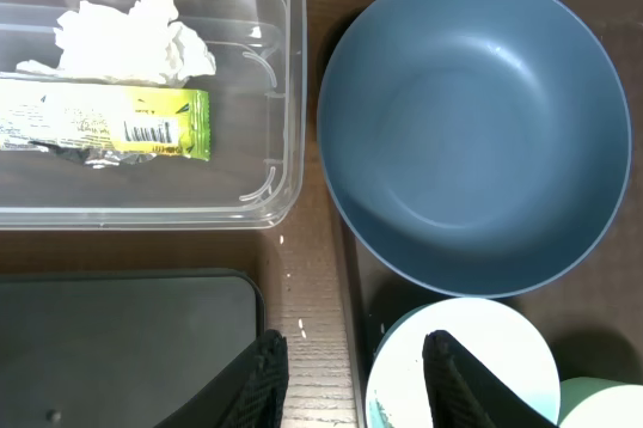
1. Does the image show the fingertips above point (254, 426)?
yes
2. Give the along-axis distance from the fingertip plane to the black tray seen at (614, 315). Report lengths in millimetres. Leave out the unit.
161
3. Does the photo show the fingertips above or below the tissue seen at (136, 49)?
below
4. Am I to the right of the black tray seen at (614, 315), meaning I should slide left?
no
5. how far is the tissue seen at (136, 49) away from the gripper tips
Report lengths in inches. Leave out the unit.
8.6
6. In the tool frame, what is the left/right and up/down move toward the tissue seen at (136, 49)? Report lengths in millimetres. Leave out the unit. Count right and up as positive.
-124, 60
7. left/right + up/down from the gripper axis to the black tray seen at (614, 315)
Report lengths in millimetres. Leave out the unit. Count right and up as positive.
201, -128
